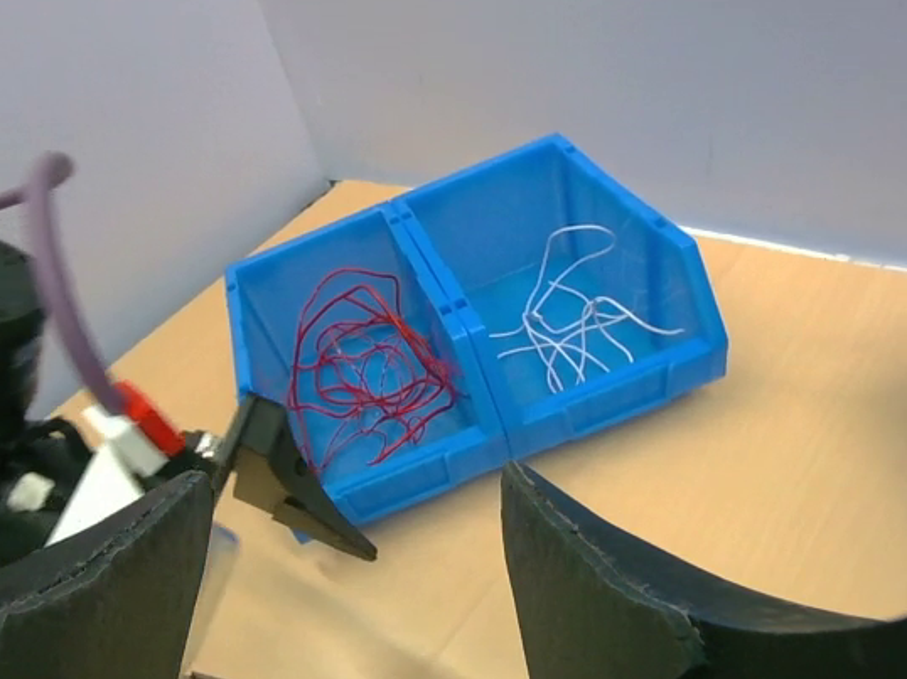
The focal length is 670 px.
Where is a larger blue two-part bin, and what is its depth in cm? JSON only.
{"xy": [481, 224], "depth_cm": 57.5}
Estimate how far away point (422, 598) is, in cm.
41.5
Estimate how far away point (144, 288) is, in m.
0.780
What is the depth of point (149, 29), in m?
0.695
